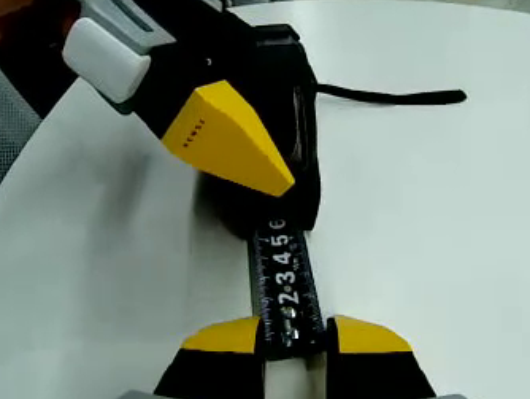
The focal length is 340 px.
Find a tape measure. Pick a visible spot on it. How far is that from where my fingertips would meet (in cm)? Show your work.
Where the fingertips would meet: at (308, 307), depth ≈ 12.5 cm
Tape measure: at (284, 296), depth ≈ 11.8 cm
Ahead = object depth - fingertip depth = 11.8 - 12.5 = -0.7 cm
Right of the fingertips ≈ -0.9 cm
Down from the fingertips ≈ -0.8 cm
Distance = √(ahead² + right² + down²) = √((-0.7)² + (-0.9)² + (-0.8)²) = 1.4 cm
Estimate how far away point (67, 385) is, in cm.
9.4
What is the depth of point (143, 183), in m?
0.193
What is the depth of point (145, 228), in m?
0.166
